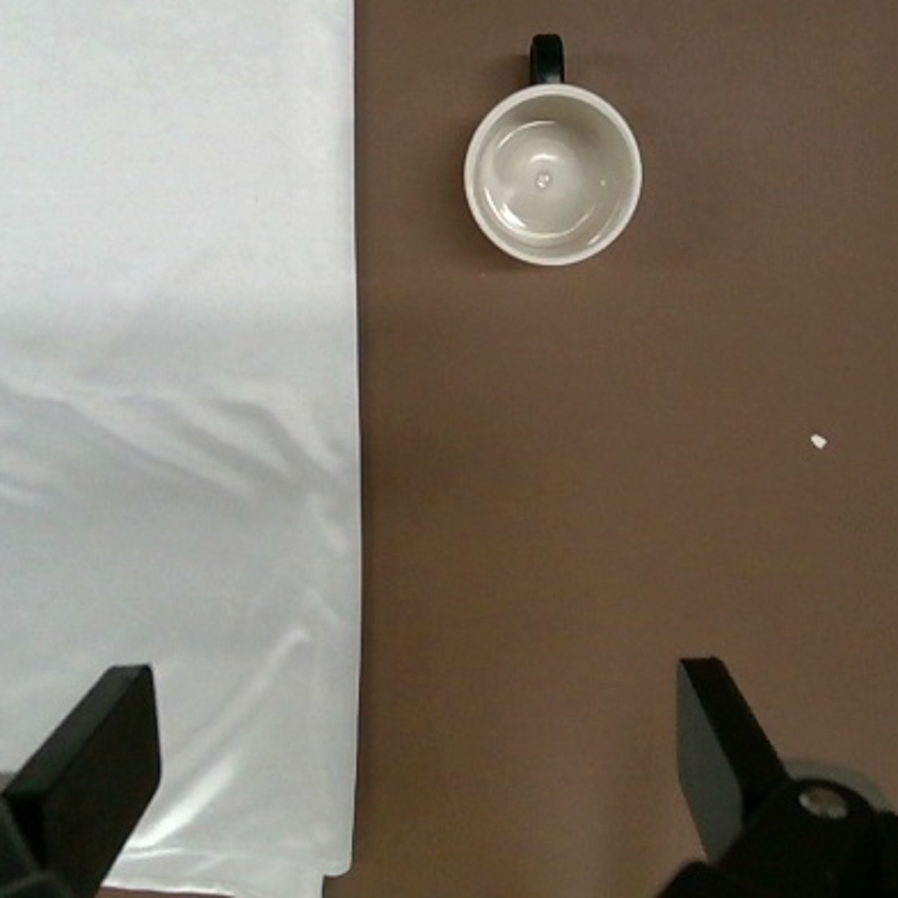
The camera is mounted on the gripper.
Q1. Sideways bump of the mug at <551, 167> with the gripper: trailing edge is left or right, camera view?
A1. left

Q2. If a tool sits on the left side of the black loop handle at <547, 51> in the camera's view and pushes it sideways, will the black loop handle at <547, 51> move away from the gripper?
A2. yes

